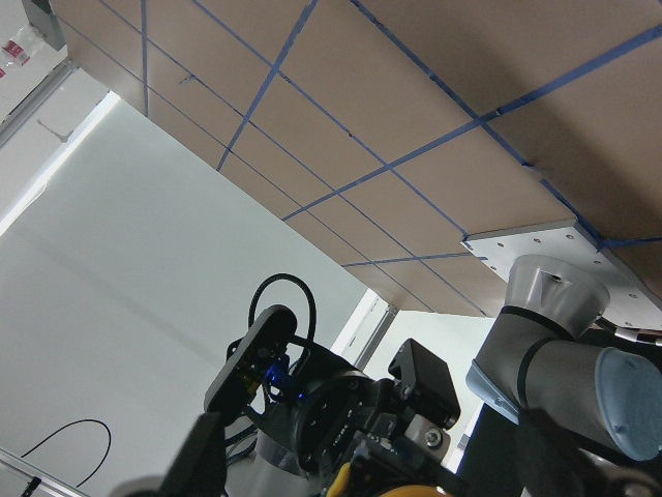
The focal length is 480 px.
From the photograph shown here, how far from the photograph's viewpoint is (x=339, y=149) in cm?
85.3

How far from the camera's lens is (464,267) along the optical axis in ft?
3.211

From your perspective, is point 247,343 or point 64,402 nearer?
point 247,343

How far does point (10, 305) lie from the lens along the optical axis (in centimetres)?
215.0

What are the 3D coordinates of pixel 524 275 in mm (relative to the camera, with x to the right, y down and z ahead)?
(300, 43, 752)

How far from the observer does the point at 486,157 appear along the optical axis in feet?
2.083

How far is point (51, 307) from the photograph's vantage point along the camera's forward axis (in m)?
2.199

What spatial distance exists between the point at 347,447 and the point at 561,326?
1.807ft

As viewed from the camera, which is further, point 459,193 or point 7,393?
point 7,393

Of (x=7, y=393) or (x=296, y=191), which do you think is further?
(x=7, y=393)

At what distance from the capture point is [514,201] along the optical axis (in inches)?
26.92

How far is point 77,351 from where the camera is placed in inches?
87.25

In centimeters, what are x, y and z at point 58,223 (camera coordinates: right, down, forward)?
(-128.1, -11.9, 224.0)

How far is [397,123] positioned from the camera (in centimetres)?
68.2

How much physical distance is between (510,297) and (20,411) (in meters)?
2.252

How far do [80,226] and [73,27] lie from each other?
140.2cm

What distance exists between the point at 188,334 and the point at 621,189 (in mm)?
2164

